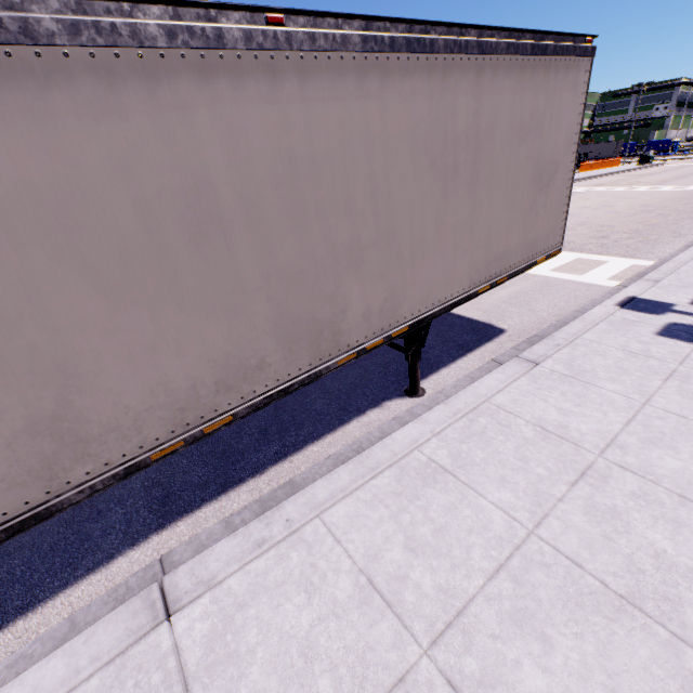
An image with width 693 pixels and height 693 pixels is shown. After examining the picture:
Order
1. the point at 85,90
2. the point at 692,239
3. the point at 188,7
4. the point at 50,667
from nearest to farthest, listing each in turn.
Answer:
the point at 85,90
the point at 188,7
the point at 50,667
the point at 692,239

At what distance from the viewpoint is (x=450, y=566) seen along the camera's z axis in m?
2.61

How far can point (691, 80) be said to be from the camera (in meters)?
76.3

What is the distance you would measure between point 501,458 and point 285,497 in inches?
87.8

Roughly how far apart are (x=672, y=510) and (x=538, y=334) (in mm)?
3826

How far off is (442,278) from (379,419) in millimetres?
1979

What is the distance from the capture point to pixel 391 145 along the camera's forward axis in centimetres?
319

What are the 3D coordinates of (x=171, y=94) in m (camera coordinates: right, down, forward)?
(-1.07, -1.54, 2.12)

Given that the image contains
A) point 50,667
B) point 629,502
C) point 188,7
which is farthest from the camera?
point 629,502

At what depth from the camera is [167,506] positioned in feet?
12.0

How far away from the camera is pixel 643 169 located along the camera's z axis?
1719 inches

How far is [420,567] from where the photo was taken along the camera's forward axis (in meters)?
2.62

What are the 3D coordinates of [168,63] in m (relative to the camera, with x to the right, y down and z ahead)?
(-1.06, -1.69, 2.06)

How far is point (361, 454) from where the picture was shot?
3.68 m

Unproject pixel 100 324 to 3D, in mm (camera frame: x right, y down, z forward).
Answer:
(-1618, -146, 2275)

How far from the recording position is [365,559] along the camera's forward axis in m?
2.71

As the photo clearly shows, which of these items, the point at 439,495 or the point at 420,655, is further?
the point at 439,495

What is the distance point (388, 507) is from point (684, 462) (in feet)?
9.33

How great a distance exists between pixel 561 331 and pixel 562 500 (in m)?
3.61

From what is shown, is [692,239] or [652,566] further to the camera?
[692,239]

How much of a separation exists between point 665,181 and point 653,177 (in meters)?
5.90

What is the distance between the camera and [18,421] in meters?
2.18

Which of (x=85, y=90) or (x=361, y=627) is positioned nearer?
(x=85, y=90)
